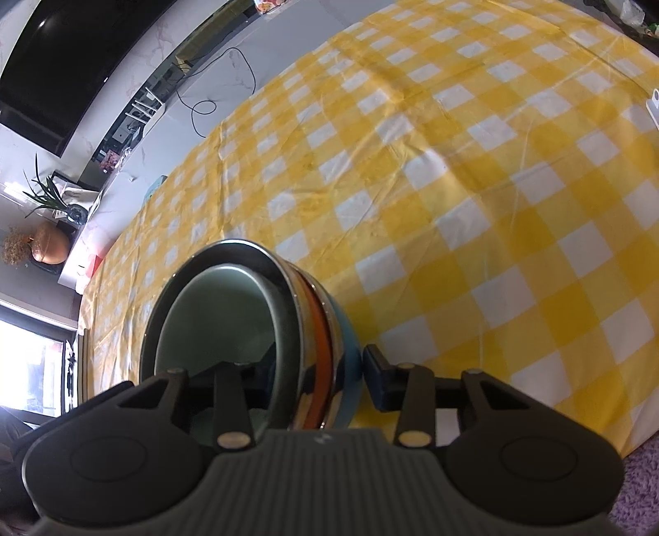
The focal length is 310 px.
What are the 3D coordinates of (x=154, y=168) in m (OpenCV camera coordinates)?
(-0.965, -0.618, 1.475)

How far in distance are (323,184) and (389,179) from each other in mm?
66

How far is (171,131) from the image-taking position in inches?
52.57

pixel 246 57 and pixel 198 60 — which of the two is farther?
pixel 198 60

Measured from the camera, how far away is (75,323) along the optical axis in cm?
204.2

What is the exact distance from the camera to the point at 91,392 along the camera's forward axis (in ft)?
1.508

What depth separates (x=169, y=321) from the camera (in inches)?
6.20

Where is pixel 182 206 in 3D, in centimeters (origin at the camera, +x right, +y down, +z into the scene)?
(-21.9, -11.0, 42.9)

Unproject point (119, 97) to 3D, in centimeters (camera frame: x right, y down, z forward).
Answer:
(-118.1, -103.4, 124.7)

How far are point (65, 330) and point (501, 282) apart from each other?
10.124ft

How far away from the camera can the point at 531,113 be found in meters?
0.180

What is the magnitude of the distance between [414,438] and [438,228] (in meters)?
0.167

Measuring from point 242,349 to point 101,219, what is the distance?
205.4cm

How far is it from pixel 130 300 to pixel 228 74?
4.168 feet

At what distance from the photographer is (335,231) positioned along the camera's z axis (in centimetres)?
24.7

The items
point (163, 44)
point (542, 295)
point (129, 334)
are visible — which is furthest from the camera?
point (163, 44)

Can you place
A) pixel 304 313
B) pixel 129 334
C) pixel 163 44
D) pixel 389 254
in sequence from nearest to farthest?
1. pixel 304 313
2. pixel 389 254
3. pixel 129 334
4. pixel 163 44

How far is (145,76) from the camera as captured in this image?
1.220m

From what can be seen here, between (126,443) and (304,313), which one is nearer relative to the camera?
(126,443)

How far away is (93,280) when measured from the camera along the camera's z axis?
642 millimetres

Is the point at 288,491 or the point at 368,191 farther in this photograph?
the point at 368,191

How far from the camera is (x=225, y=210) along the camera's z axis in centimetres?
34.9

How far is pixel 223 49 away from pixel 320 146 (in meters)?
1.414
